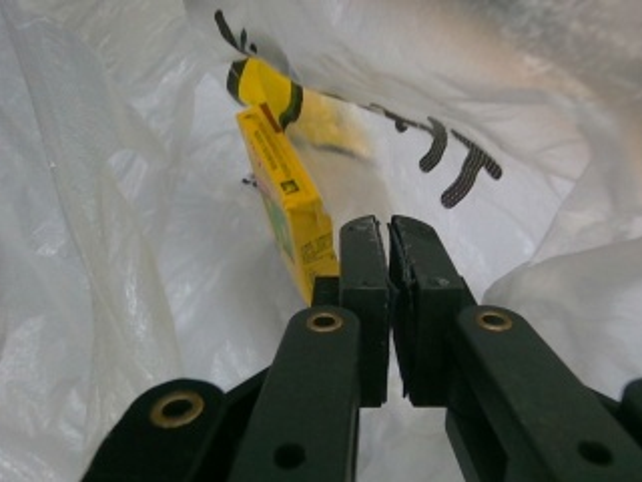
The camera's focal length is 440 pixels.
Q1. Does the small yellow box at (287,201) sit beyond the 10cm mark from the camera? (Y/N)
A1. Y

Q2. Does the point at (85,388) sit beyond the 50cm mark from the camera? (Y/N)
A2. N

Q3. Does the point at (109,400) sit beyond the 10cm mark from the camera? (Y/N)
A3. Y

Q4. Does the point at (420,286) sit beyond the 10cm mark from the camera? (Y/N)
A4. N

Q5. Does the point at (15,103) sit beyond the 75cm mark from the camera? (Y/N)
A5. N

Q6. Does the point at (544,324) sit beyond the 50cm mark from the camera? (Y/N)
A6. N

